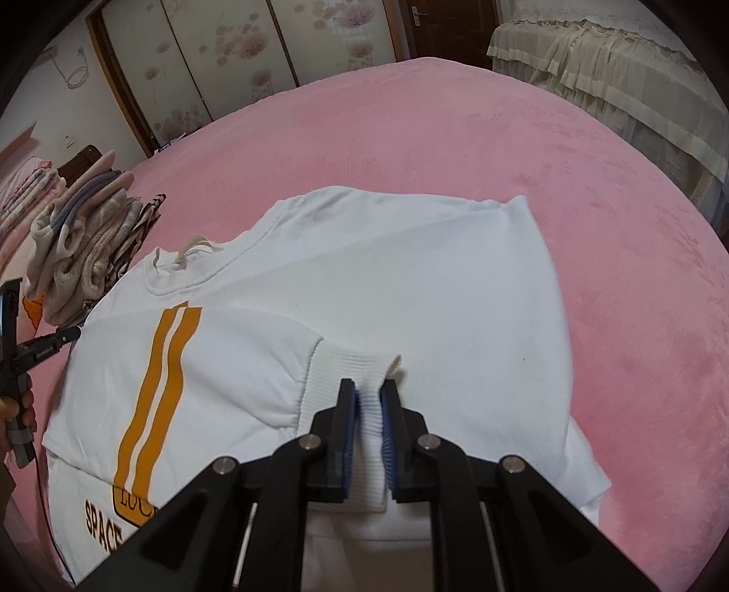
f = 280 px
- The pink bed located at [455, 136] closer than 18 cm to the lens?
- no
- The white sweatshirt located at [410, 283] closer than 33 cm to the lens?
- yes
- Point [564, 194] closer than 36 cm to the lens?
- yes
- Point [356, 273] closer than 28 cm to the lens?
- yes
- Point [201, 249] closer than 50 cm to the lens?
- yes
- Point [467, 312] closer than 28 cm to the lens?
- yes
